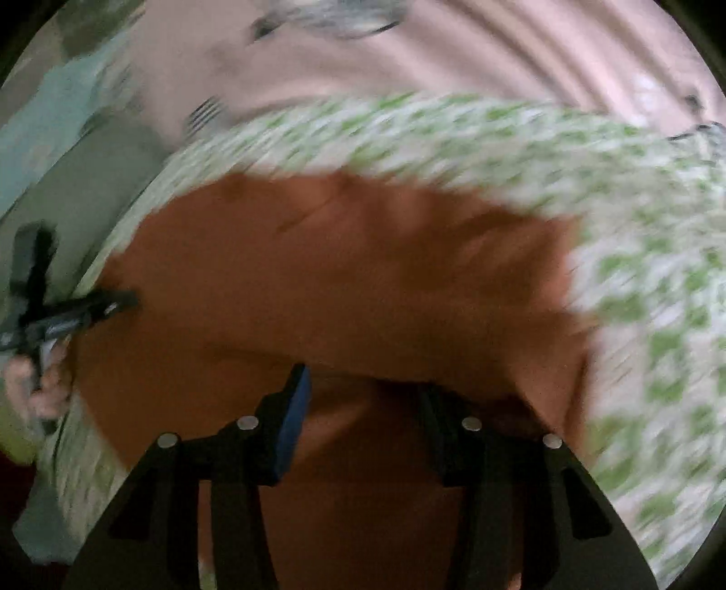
Query: Between the surface at (451, 149) and the surface at (551, 97), how far is it? Tell me briefly.
Result: roughly 16.6 centimeters
Query: Quick sanity check: the surface at (478, 238) more than 27 centimeters out from the camera? True or false?
Result: false
Query: From where this photo was taken, how far away is the surface at (464, 181)? Tell me briefly.
Result: The depth is 18.7 centimeters.
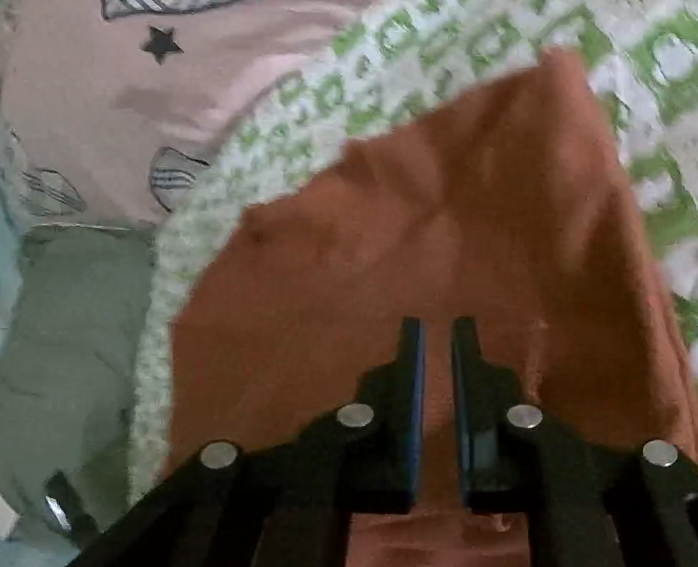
Query: Between the surface at (137, 97) and the surface at (648, 321), how far is it? Tell me briefly.
Result: roughly 51.4 centimeters
Query: Quick sanity check: the surface at (648, 321) more than 9 centimeters out from the camera? True or false?
Result: true
Query: From where this photo was taken, how far away is the surface at (340, 20)? Tell me briefly.
Result: The depth is 36.5 centimeters.
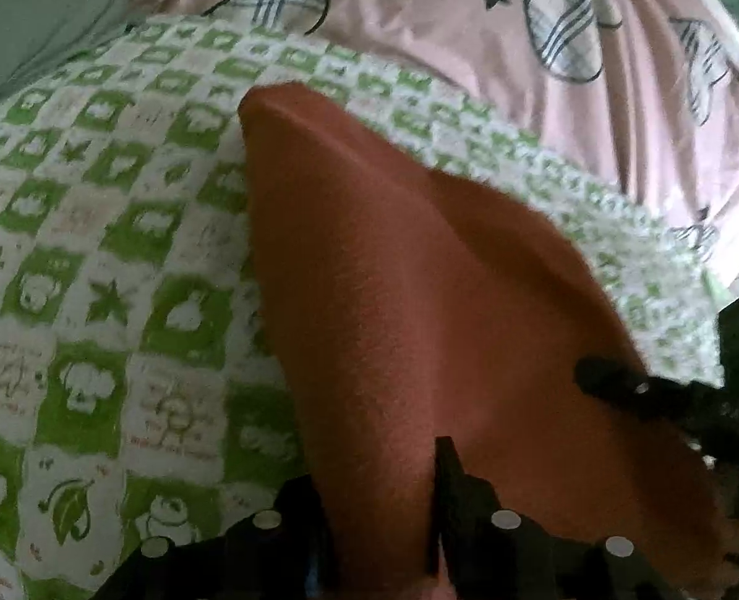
Query: Between the surface at (342, 503) and the surface at (145, 97), how far is it? Tell me briefly.
Result: roughly 28.9 centimeters
Query: Quick sanity check: the surface at (106, 449) more than 5 centimeters out from the camera? True or false?
Result: true
Query: From where this photo was taken, how far away is the surface at (145, 391)? Tell me briefly.
Result: The depth is 12.9 centimeters.
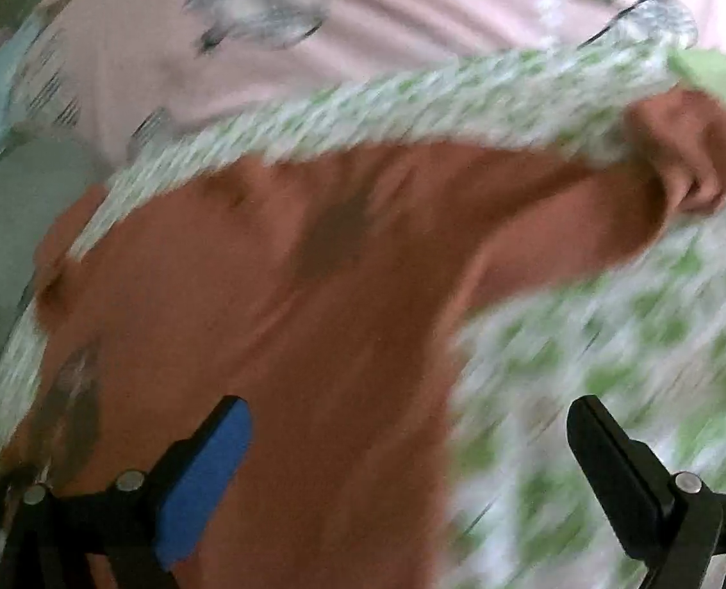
Query: Between the surface at (257, 139) and the surface at (658, 258), how far is it? Tell me briefly.
Result: roughly 51.3 centimeters
Query: Quick sanity check: the surface at (548, 572) more than 20 centimeters out from the camera? True or false?
Result: false
Query: From where this photo was taken, how far away is the surface at (257, 139)? Tell me briefly.
Result: The depth is 52.5 centimeters.
